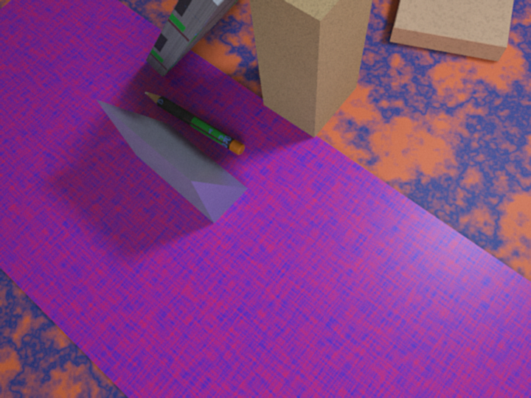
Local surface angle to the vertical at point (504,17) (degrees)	90°
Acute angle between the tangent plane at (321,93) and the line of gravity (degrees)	0°
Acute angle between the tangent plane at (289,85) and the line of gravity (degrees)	0°
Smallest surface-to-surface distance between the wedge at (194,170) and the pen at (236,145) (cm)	0.9cm
